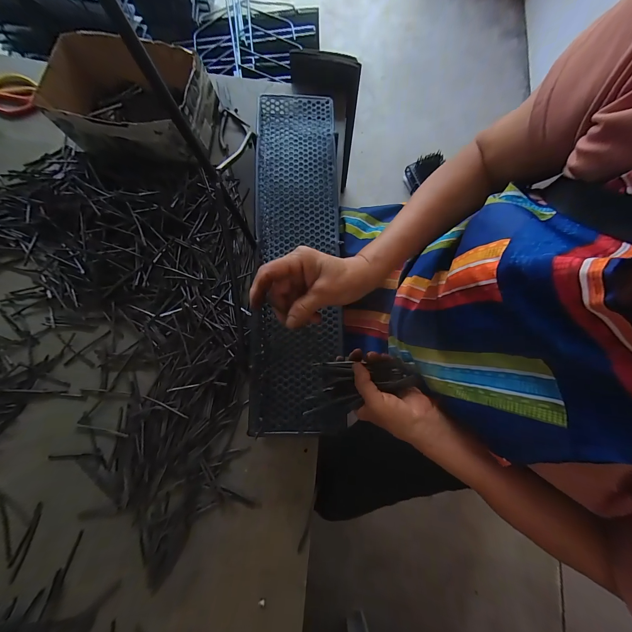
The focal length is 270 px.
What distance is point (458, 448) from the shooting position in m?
0.311

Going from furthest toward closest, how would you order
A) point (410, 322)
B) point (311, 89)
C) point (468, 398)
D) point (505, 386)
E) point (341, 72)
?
point (311, 89) > point (341, 72) > point (410, 322) > point (468, 398) > point (505, 386)

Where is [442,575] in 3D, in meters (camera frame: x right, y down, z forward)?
(0.434, 0.887, 0.935)

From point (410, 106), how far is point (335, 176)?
4.131ft

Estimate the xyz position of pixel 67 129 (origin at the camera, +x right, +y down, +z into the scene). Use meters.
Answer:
(-0.500, -0.373, 0.548)

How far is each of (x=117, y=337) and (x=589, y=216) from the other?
0.668 meters

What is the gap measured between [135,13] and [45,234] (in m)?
1.209

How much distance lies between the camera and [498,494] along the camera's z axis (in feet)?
0.951

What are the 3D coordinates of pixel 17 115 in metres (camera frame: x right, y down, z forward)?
(-0.684, -0.458, 0.624)

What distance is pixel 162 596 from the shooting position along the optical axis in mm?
422

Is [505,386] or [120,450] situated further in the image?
[120,450]

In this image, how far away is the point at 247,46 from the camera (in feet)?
3.979

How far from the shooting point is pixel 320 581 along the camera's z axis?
0.901 meters

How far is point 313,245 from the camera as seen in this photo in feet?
1.549

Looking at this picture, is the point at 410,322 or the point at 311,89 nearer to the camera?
the point at 410,322

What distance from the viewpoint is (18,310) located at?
1.736 feet

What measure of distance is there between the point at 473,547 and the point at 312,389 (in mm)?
1040

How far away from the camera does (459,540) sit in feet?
3.179

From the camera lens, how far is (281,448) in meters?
0.473

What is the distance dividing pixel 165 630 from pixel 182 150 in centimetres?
83.6

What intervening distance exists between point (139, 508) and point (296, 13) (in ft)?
6.279

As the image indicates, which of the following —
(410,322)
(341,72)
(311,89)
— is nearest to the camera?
(410,322)

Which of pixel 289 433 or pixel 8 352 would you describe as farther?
pixel 8 352
